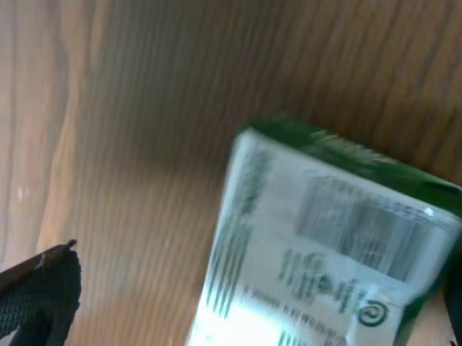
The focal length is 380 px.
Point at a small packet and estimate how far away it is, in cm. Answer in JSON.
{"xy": [344, 225], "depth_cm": 8.0}
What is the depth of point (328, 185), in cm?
8.0
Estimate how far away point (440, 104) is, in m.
0.09
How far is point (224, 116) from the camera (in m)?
0.12
